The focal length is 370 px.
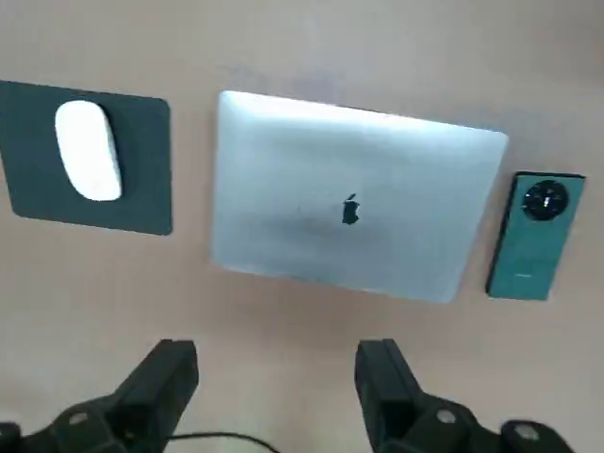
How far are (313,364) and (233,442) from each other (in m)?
0.214

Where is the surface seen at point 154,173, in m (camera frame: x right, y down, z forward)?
(-0.176, -0.063, 0.445)

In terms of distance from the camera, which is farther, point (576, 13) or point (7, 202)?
point (7, 202)

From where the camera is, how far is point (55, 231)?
48.5 centimetres

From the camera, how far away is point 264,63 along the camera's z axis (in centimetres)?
39.3

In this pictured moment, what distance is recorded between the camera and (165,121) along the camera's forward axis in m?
0.422

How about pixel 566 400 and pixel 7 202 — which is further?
pixel 566 400

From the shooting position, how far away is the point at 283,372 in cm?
54.0

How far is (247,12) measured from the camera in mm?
377

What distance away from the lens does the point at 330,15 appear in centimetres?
37.3

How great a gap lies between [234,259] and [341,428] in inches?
12.89

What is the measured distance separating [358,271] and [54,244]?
1.318ft

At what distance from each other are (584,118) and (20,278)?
2.382 feet

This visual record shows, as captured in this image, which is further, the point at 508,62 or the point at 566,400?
the point at 566,400

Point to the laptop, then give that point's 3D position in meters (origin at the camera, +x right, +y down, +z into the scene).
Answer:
(348, 198), at (0.053, -0.032, 0.427)

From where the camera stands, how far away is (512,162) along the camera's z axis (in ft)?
1.343

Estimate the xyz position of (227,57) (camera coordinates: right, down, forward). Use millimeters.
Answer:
(-79, -179, 393)

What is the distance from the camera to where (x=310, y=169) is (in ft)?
1.372
